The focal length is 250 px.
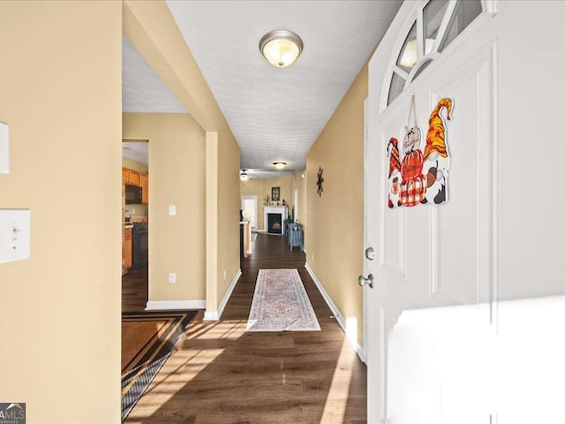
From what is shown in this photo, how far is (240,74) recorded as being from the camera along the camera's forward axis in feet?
6.94

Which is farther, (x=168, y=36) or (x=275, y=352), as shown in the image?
(x=275, y=352)

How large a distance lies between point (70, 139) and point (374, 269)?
1273 millimetres

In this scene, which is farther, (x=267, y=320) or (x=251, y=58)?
(x=267, y=320)

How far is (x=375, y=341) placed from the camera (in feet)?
3.88

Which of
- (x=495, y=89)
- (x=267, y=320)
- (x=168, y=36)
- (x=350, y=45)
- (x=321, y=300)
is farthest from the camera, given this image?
(x=321, y=300)

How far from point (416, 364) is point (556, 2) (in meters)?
0.98

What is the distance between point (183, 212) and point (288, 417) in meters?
2.41

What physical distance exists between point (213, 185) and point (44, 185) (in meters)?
2.14

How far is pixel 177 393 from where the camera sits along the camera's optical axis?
1.66 m

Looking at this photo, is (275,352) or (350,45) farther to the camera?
(275,352)

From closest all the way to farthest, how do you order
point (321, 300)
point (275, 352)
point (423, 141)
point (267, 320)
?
1. point (423, 141)
2. point (275, 352)
3. point (267, 320)
4. point (321, 300)

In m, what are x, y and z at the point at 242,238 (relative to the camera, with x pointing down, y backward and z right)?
(0.64, -5.96, -0.94)

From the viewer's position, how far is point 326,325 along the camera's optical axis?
263 centimetres

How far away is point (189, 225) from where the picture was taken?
10.3ft

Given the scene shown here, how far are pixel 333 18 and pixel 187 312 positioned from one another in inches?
124

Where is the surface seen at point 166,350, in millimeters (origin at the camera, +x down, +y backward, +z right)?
(1206, -2183, -1015)

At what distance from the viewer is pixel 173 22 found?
1480 mm

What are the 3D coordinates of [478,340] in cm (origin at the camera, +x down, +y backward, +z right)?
(32, -62, 48)

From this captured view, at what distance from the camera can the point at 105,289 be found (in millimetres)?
898

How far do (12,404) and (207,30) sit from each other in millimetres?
1887

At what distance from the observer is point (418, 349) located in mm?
849

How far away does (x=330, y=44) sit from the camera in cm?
172
